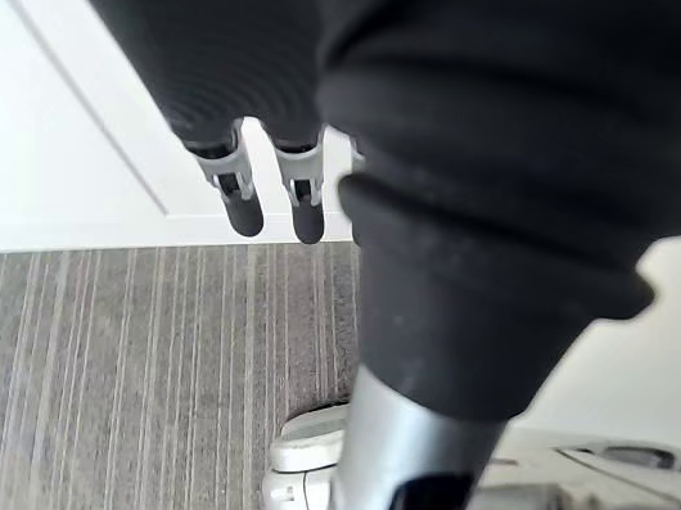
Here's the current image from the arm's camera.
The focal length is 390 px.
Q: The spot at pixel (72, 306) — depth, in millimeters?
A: 681 millimeters
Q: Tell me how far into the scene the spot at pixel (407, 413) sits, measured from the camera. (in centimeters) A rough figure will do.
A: 6 centimeters
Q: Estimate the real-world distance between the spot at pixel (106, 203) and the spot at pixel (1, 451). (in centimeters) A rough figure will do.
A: 42 centimeters
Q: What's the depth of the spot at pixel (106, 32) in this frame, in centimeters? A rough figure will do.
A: 36 centimeters
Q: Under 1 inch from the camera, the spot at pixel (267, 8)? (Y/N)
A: N
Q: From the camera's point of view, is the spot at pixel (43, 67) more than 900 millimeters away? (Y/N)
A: N
